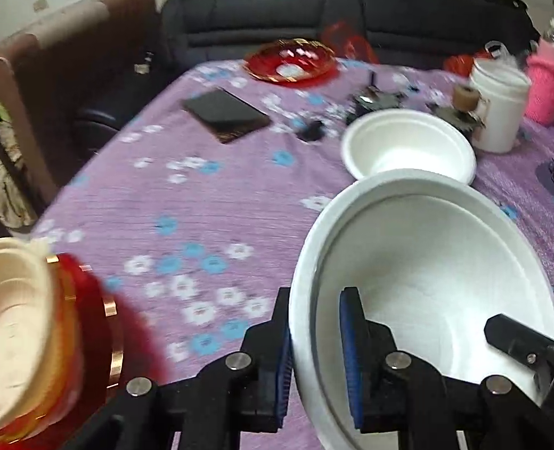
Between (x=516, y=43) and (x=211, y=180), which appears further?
(x=516, y=43)

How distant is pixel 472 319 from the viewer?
16.0 centimetres

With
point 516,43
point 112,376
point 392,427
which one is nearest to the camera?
point 392,427

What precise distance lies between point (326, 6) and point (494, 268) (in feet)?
4.465

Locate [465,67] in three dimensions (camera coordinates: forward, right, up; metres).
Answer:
(0.844, 0.601, 0.515)

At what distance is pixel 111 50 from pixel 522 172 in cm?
160.6

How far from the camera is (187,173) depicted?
0.373 metres

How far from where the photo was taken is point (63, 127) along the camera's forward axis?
1.115m

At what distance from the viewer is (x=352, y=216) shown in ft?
0.435

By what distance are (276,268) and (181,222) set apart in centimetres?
11.1

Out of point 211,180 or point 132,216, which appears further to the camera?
point 211,180

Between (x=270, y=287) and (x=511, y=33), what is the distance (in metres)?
1.511

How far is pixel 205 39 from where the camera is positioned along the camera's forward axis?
130.5 cm

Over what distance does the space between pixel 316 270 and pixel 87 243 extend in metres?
0.289

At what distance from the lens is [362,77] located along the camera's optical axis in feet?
1.685

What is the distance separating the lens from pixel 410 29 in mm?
1102

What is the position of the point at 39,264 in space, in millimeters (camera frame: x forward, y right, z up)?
(176, -161, -28)

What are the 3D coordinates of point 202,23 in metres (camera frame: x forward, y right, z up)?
(1.268, -0.372, 0.910)

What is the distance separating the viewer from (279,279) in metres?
0.266

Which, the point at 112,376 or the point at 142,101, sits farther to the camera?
the point at 142,101

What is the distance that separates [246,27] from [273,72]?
2.981ft

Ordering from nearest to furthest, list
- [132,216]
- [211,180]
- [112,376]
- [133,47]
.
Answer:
[112,376], [132,216], [211,180], [133,47]

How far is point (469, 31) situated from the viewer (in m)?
1.033
